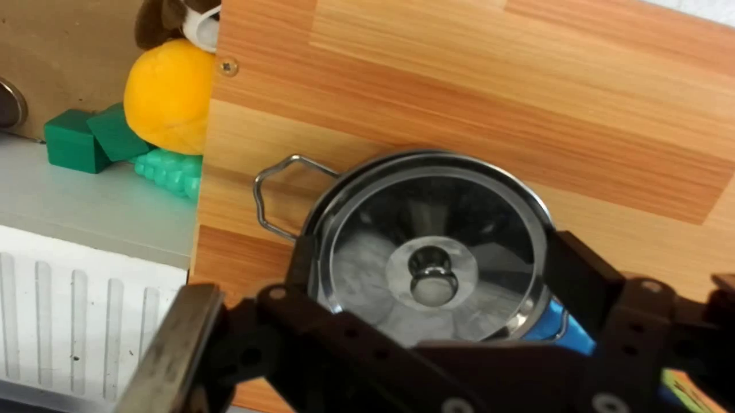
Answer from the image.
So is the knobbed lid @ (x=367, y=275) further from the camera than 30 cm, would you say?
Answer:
No.
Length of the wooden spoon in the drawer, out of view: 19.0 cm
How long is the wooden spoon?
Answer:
The wooden spoon is 19.0 cm long.
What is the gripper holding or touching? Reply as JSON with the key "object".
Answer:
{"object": "pot"}
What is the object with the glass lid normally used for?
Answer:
Cooking food
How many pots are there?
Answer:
There is one pot.
